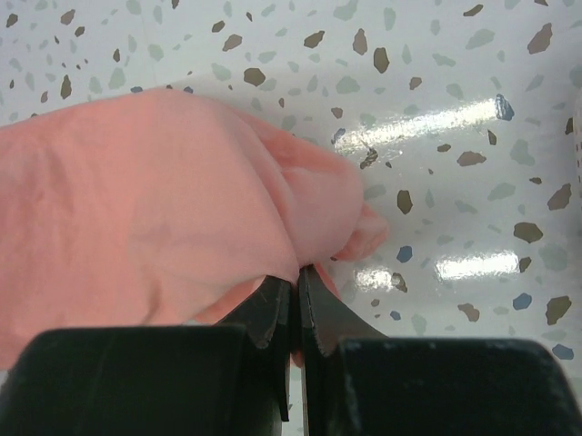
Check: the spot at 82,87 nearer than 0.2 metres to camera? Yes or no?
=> no
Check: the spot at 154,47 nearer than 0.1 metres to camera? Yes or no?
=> no
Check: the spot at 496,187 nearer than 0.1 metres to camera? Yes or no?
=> no
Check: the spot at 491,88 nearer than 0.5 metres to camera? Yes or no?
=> yes
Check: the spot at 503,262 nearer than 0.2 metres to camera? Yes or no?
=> no
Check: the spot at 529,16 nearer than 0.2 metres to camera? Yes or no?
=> no
